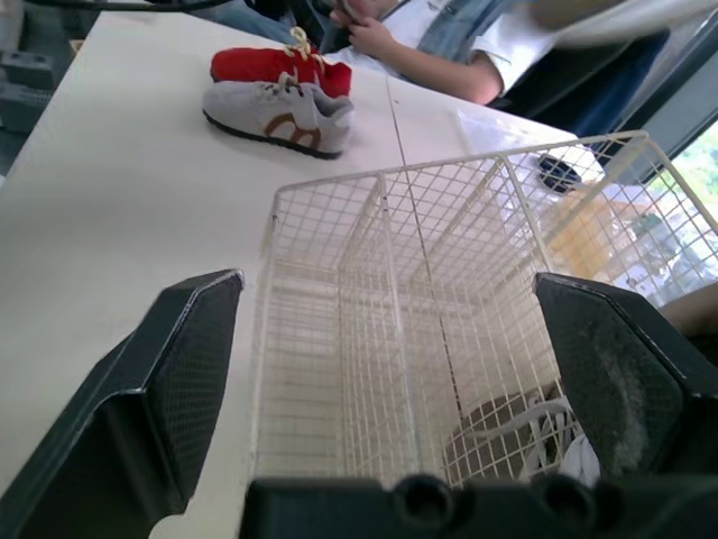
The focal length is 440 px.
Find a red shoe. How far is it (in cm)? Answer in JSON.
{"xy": [245, 64], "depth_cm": 46.2}
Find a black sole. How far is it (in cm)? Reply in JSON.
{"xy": [283, 143], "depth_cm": 46.1}
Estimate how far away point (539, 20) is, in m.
0.848
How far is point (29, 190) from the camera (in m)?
0.336
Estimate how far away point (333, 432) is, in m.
0.288
